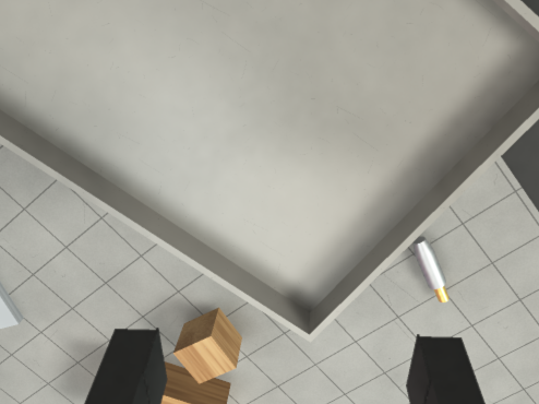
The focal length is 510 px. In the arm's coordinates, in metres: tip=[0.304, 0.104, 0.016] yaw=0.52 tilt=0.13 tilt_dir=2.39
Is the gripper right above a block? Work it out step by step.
Block: at (208, 346)
Going straight down, the gripper lands at: (297, 214)
Gap right in the image ≈ -0.042 m
Gap up in the image ≈ -0.065 m
Image right, in the arm's axes = (cos(yaw), sin(yaw)) = (cos(0.52), sin(0.52)) = (0.868, 0.497)
Image up, in the arm's axes = (-sin(yaw), cos(yaw)) = (-0.497, 0.868)
Move = gap right · image right + gap up · image up = -0.042 · (0.868, 0.497) + (-0.065) · (-0.497, 0.868) = (-0.004, -0.077) m
Target = tip + move = (0.304, 0.104) + (-0.004, -0.077) = (0.300, 0.027) m
Distance to move = √((-0.004)² + (-0.077)²) = 0.077 m
Lined up (within 0.02 m)? 0.077 ≥ 0.02, so no
